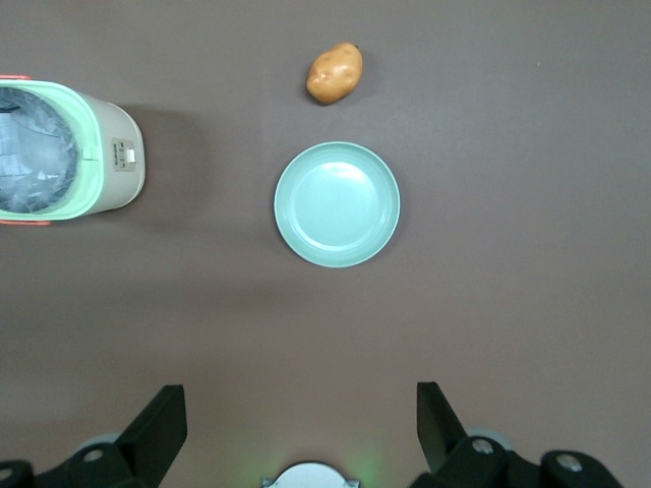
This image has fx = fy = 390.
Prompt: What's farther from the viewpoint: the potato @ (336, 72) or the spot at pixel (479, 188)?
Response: spot at pixel (479, 188)

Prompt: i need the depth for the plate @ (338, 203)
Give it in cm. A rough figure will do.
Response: 63

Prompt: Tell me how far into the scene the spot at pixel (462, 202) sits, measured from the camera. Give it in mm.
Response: 644

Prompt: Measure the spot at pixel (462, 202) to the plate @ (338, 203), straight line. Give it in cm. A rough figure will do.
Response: 20

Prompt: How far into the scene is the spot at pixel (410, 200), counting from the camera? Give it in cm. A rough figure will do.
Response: 64

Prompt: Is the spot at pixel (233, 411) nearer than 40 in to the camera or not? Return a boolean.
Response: true

